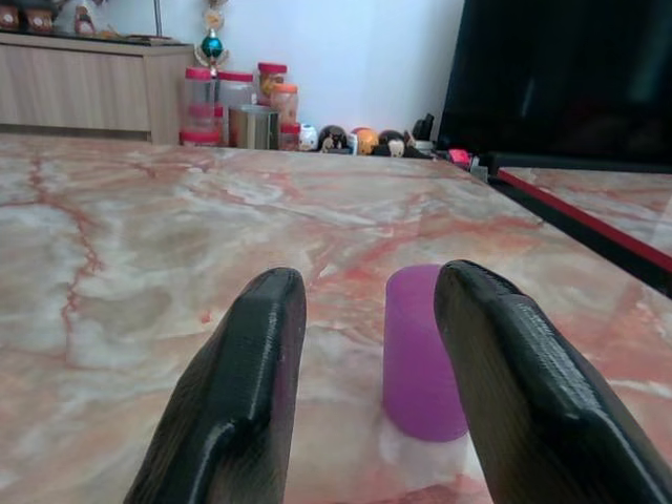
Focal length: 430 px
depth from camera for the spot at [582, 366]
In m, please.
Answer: 0.062 m
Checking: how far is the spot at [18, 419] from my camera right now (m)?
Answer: 0.231 m
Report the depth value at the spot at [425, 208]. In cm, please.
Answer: 61.9 cm
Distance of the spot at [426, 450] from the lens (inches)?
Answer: 9.2 in
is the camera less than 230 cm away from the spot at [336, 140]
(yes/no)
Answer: Yes
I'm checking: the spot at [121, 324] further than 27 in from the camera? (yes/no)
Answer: No
